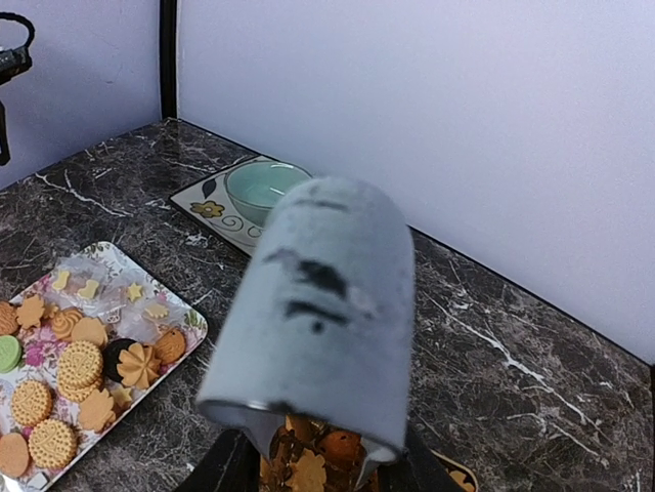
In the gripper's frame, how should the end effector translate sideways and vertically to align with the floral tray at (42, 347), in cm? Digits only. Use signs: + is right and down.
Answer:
(-29.1, 12.9)
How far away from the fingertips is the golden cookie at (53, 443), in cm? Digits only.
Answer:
27.8
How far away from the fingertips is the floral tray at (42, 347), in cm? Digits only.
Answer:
34.9
